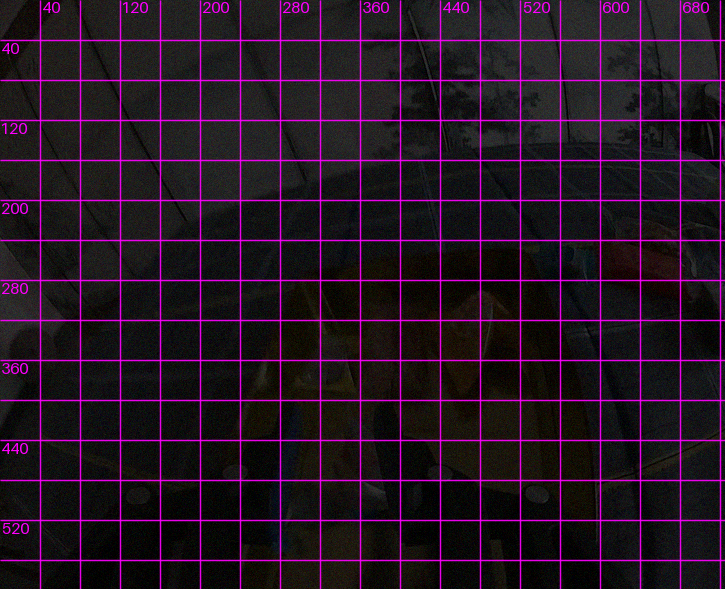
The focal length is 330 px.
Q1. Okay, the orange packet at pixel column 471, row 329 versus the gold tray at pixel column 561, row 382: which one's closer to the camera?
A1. gold tray

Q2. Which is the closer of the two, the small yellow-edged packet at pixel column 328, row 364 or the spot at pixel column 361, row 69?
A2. small yellow-edged packet at pixel column 328, row 364

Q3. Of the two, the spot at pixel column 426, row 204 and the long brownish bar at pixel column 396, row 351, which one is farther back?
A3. spot at pixel column 426, row 204

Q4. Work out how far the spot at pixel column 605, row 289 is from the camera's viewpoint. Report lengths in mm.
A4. 219

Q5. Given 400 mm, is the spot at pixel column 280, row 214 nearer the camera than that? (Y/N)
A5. N

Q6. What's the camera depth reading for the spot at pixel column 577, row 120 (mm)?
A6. 851

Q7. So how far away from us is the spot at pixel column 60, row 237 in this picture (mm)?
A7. 1112

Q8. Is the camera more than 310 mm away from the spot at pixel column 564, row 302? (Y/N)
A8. N

